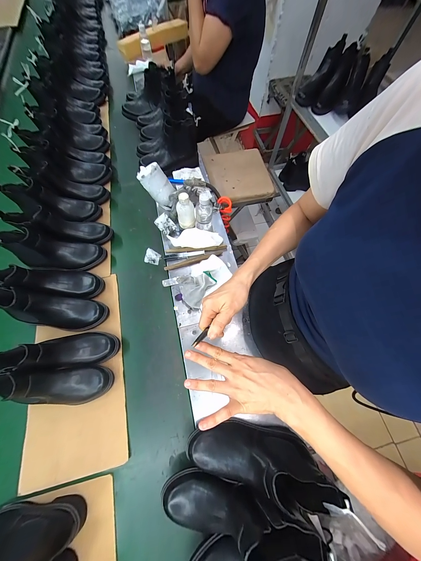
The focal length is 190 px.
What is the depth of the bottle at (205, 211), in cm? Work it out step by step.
Opposite edges: (206, 190), (206, 230)
Physical size ≈ 13.6 cm
Size in the image = 230 − 190 = 40 px
Depth = focal length × physical size ÷ size in the image = 190 × 13.6 ÷ 40 = 64.6 cm
